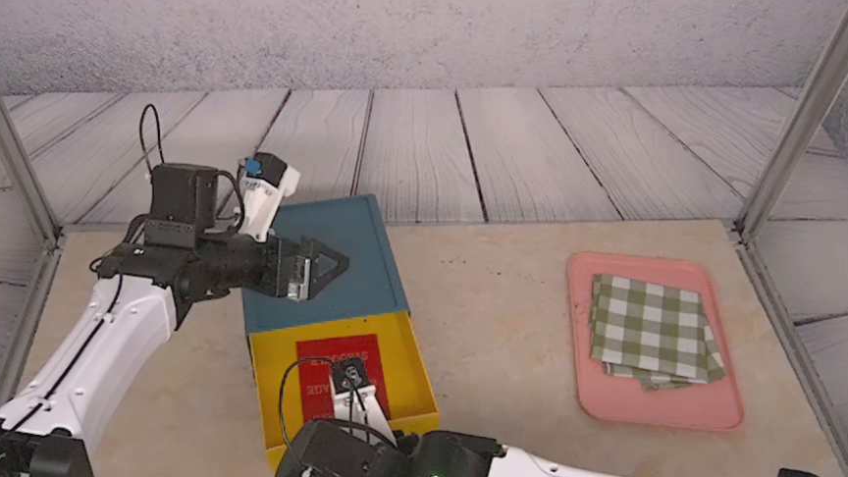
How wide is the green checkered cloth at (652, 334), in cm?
18.3
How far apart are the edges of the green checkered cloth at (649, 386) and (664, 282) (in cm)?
17.8
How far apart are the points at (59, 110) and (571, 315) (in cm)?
82.2
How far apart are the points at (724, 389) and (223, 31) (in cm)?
84.7
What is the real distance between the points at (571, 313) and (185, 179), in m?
0.654
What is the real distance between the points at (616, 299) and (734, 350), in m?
0.176
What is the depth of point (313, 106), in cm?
110.4
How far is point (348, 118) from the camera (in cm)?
112.5
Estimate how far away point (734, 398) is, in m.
1.014
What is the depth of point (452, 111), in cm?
110.7
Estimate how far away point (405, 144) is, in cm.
115.7
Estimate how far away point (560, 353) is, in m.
1.073
